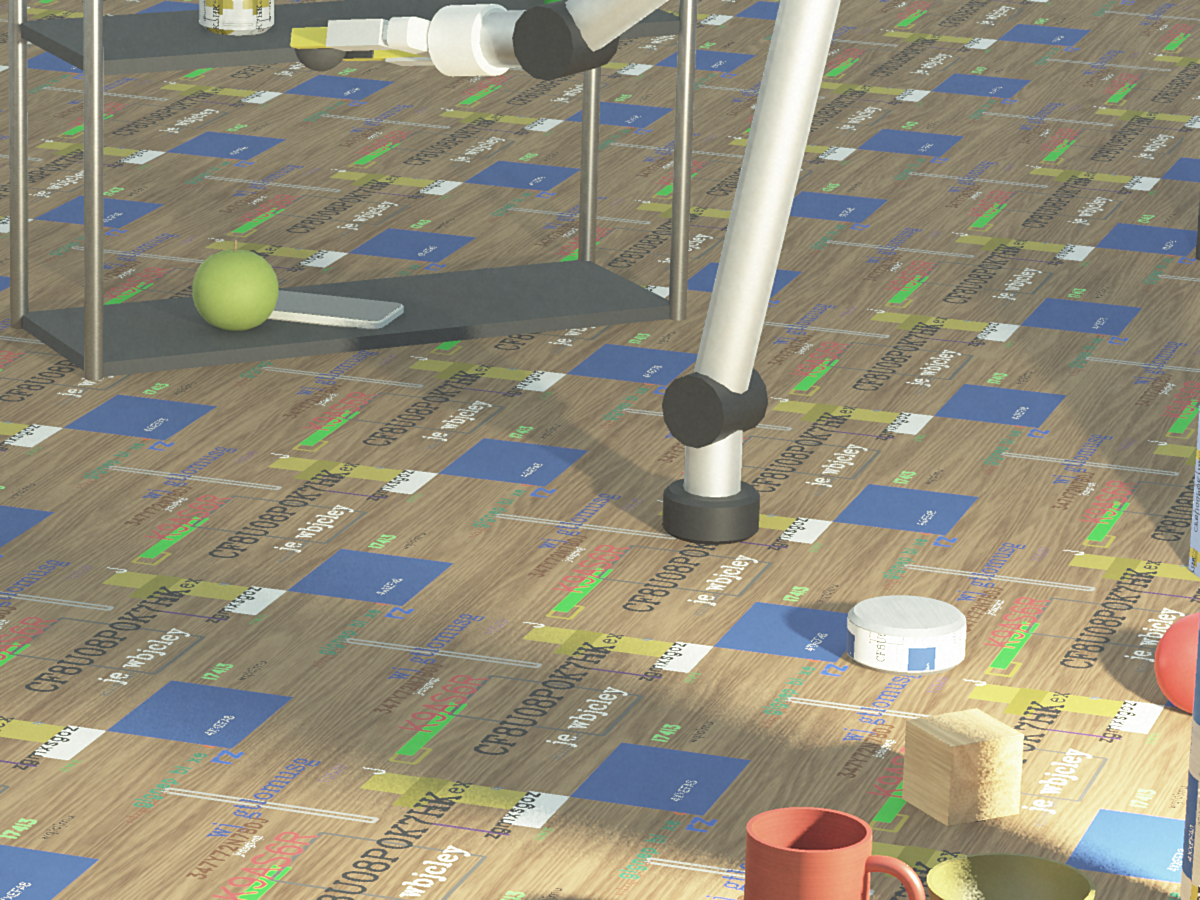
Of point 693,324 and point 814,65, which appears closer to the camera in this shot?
point 814,65

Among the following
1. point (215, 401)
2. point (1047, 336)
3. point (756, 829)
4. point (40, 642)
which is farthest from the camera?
point (1047, 336)

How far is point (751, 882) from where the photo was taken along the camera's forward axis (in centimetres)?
273.3

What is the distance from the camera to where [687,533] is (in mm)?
3553

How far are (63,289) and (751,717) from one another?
1.28 m

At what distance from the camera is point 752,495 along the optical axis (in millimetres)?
3564

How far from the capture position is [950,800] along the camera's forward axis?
2.98 meters

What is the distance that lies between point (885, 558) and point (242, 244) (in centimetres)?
110.4

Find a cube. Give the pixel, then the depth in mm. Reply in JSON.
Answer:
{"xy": [962, 767], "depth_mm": 2976}

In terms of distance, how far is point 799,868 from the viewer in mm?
2708

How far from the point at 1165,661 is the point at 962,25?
8.274ft

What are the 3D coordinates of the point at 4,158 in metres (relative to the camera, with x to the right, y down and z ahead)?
(-0.618, -0.303, 4.766)

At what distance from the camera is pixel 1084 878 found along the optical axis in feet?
9.16

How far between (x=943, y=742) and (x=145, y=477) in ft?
3.06

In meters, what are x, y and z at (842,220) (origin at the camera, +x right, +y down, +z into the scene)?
(0.244, -0.230, 4.609)

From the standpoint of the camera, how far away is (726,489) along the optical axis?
11.670 feet

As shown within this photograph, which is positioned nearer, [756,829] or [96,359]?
[756,829]

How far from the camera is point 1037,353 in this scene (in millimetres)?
4134
